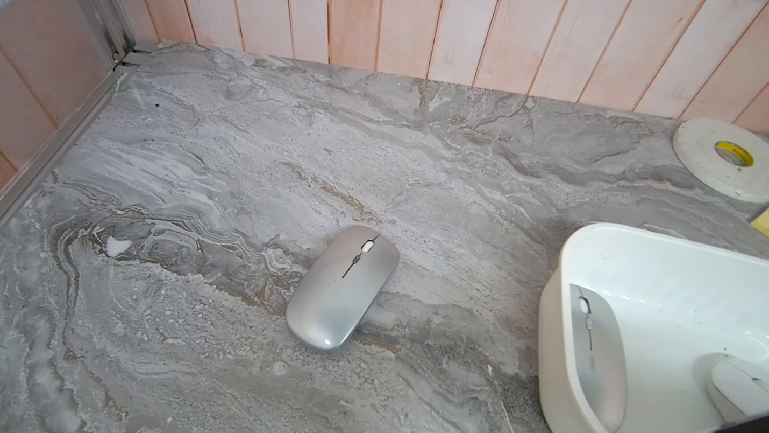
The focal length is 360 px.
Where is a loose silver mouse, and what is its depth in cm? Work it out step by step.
Position in the image: (342, 290)
Edge pixels: (303, 341), (377, 232)
Size in the image = √((377 - 303)² + (341 - 232)²) = 132 px
Physical size ≈ 10.4 cm
Distance from the camera = focal length × physical size / size in the image = 360 × 10.4 / 132 = 28.4 cm
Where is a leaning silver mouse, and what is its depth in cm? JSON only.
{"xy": [599, 357], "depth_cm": 25.5}
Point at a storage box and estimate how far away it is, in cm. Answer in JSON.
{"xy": [550, 349], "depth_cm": 24.2}
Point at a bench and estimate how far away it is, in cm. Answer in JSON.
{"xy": [202, 193], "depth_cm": 34.5}
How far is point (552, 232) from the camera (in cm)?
34.8
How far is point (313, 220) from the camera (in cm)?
33.7
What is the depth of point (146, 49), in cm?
48.7
